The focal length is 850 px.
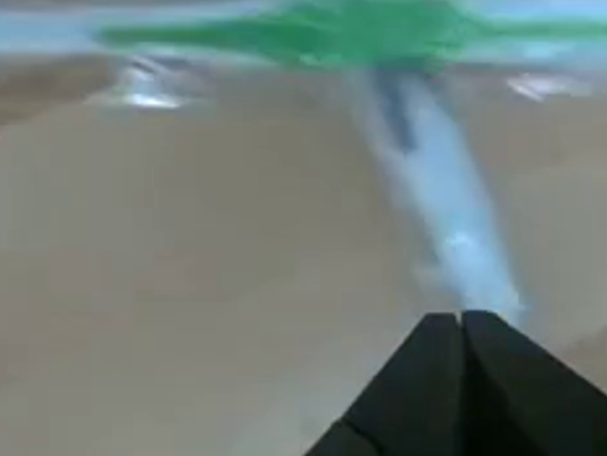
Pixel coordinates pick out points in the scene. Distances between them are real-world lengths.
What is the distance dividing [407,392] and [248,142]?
2.77 inches

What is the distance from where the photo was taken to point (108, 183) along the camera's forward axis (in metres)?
0.138

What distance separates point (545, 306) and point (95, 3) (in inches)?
4.10

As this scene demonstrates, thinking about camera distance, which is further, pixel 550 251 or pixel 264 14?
pixel 550 251

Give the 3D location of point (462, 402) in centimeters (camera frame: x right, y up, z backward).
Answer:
(1.5, -1.6, -7.9)

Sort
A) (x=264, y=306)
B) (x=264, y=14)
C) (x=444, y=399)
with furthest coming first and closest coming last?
(x=264, y=306), (x=264, y=14), (x=444, y=399)

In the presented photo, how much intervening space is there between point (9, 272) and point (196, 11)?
5.2 centimetres

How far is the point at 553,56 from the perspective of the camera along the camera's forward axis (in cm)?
14.4

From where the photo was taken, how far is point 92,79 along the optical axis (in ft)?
0.427

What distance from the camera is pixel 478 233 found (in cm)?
15.7

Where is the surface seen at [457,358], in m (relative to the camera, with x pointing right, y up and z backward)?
(0.016, -0.013, -0.087)

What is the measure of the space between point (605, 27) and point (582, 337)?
68 millimetres

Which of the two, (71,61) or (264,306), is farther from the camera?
(264,306)

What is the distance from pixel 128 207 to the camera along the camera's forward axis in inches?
5.55

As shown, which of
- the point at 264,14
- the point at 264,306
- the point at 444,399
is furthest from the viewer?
the point at 264,306

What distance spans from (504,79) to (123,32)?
0.211ft

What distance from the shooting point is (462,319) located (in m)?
0.102

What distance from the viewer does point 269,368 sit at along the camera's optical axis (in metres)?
0.162

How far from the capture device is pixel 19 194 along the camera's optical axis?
136 mm

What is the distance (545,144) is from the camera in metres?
0.153

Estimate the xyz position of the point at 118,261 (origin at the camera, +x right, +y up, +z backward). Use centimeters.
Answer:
(-3.0, -0.5, -14.5)

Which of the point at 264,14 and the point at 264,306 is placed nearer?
the point at 264,14
